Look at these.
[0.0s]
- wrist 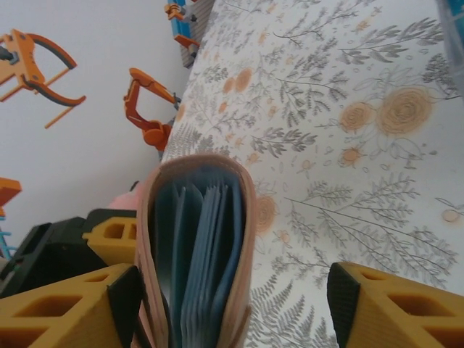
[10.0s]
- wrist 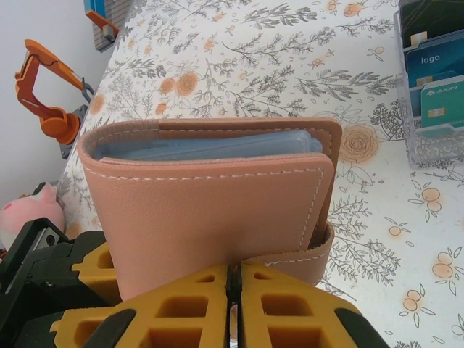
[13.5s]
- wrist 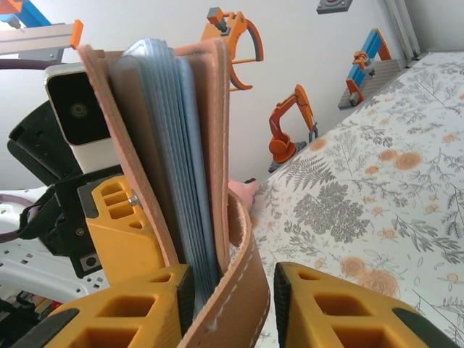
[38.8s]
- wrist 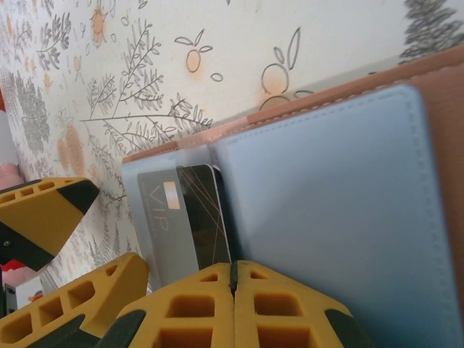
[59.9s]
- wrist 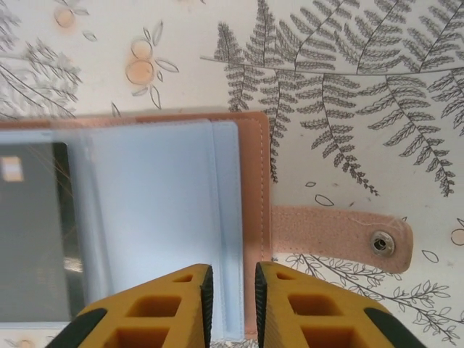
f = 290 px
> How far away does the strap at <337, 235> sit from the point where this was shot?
12.2 cm
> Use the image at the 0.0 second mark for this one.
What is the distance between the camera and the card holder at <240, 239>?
9.4 cm
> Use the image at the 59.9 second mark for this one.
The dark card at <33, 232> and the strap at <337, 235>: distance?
14.1 cm
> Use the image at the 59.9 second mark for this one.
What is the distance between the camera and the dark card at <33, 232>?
13.5 cm
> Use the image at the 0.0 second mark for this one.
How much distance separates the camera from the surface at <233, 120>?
43.1 cm
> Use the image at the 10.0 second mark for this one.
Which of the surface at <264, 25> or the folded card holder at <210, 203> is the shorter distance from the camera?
the folded card holder at <210, 203>
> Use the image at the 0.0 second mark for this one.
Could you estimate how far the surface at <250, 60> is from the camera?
43.5 cm
